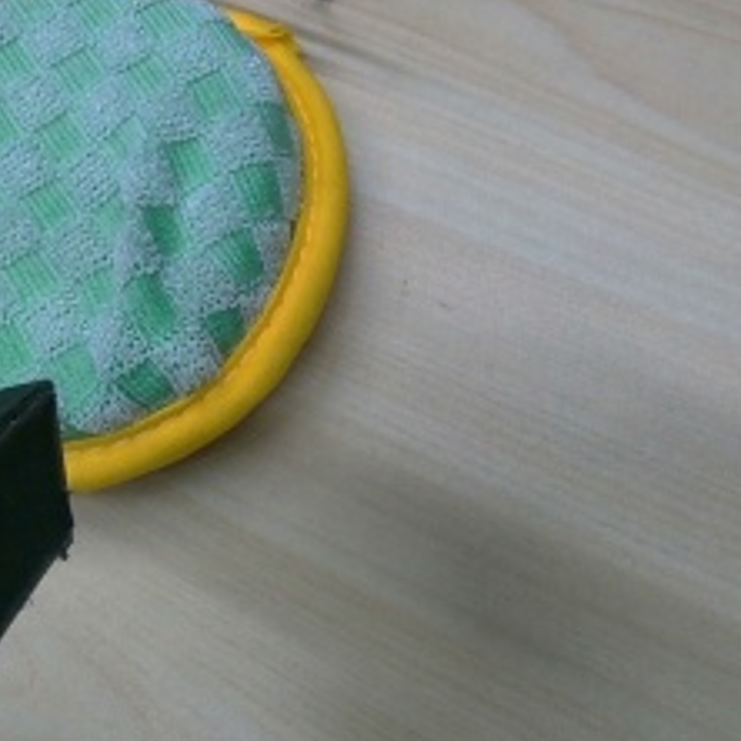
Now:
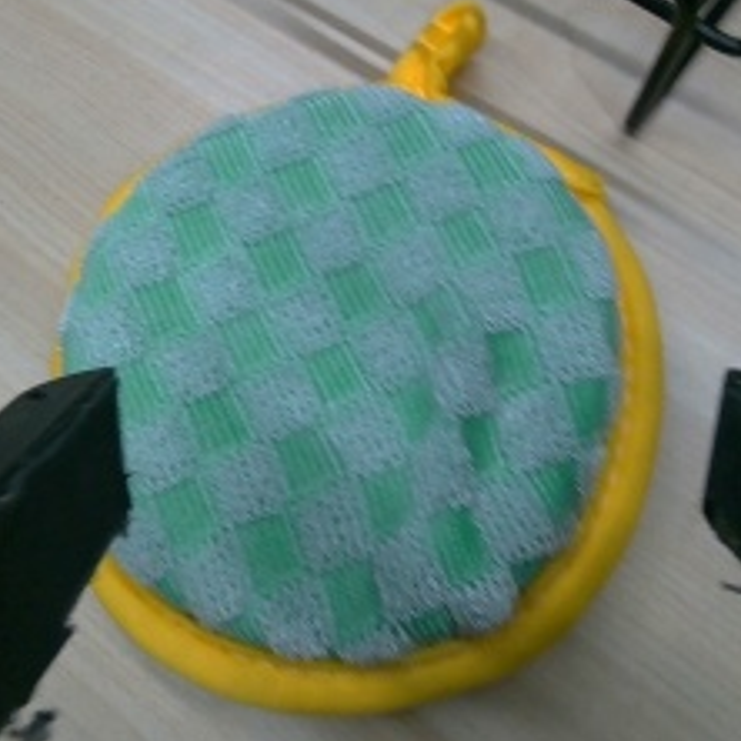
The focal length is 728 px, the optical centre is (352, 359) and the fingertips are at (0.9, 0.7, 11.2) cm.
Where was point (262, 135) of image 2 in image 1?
out of view
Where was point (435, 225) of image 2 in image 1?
[121, 73]
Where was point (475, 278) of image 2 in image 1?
[155, 105]
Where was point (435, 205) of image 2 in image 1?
[120, 57]
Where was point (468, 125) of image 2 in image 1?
out of view
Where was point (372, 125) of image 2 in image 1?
[65, 5]
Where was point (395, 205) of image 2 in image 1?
[89, 65]
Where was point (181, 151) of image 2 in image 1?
out of view
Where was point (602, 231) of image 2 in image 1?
[278, 63]
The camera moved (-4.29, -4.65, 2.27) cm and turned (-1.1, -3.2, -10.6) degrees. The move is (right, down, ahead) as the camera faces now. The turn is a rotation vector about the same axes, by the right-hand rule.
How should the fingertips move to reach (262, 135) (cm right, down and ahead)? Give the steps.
Same point in image 1: out of view, so can't triangulate
Depth by eye ~ 13.8 cm
Right of the camera = (x - centre x) * depth / focal length = (262 - 352) * 13.8 / 728 = -1.7 cm
Down from the camera = (y - centre y) * depth / focal length = (135 - 359) * 13.8 / 728 = -4.2 cm
Offset = (right, down, depth) - fingertips = (-1.7, -4.2, 13.8) - (0.9, 0.7, 11.2) = (-2.6, -4.9, 2.6) cm
Between the fingers? no
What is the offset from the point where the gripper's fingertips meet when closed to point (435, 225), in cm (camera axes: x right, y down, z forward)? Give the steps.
Same point in image 1: (121, 73)
Lens distortion: small
Without the rotation = (121, 73) rotated by (1.1, 3.2, 10.6) degrees = (220, 27)
Disparity in x = 220 - 435 = -215 px
Pixels from centre = 220 - 352 = -132 px
Depth = (focal length * move right - pixels from centre * move ahead) / disparity = (728 * (-4.29) - (-132) * 2.27) / (-215) = (-3123.12 - (-299.64)) / (-215) = -2823.48 / (-215) = 13.1 cm
Right of the camera = (x - centre x) * depth / focal length = (435 - 352) * 13.1 / 728 = 1.5 cm
Down from the camera = (y - centre y) * depth / focal length = (225 - 359) * 13.1 / 728 = -2.4 cm
Offset = (right, down, depth) - fingertips = (1.5, -2.4, 13.1) - (0.9, 0.7, 11.2) = (0.6, -3.1, 1.9) cm
Between the fingers? no
